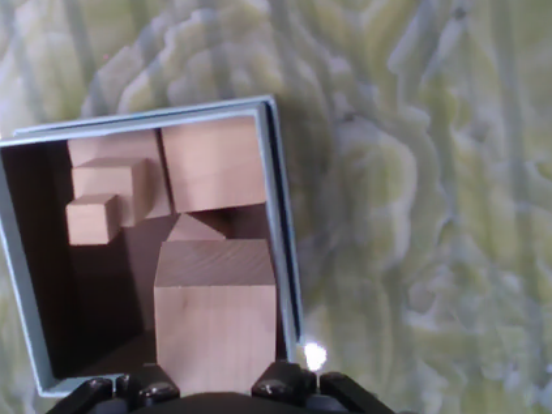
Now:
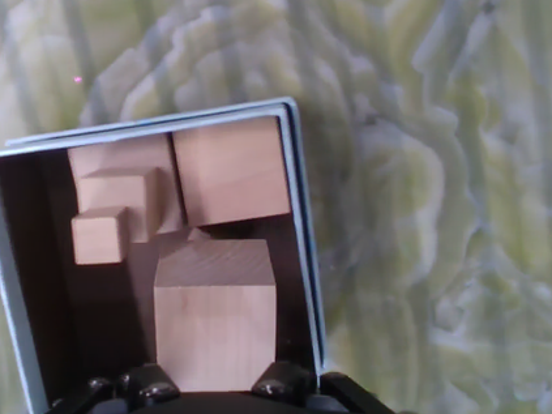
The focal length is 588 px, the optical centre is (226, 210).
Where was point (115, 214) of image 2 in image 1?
[104, 202]
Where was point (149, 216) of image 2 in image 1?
[136, 203]
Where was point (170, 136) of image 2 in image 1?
[158, 131]
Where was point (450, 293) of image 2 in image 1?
[422, 278]
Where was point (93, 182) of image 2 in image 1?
[86, 171]
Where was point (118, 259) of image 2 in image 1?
[106, 241]
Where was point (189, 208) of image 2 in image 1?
[176, 196]
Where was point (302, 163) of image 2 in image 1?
[281, 157]
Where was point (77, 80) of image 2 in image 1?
[78, 74]
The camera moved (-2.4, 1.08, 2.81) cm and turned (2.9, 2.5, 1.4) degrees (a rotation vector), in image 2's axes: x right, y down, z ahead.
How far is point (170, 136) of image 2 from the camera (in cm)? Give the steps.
In image 1: (158, 131)
Lens distortion: small
Without the rotation = (158, 131) rotated by (-2.9, -2.5, -1.4) degrees = (131, 163)
Shift in x = 131 − 170 = -39 px
Pixels from centre = 131 − 226 = -95 px
Depth = (focal length × move right − pixels from centre × move ahead) / shift = (588 × (-2.4) − (-95) × 2.81) / (-39) = (-1411.2 − (-266.95)) / (-39) = -1144.25 / (-39) = 29.3 cm
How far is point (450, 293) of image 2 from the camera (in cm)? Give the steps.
In image 1: (422, 278)
Lens distortion: small
Without the rotation = (422, 278) rotated by (-2.9, -2.5, -1.4) degrees = (397, 303)
Shift in x = 397 − 450 = -53 px
Pixels from centre = 397 − 226 = 171 px
Depth = (focal length × move right − pixels from centre × move ahead) / shift = (588 × (-2.4) − 171 × 2.81) / (-53) = (-1411.2 − 480.51) / (-53) = -1891.71 / (-53) = 35.7 cm
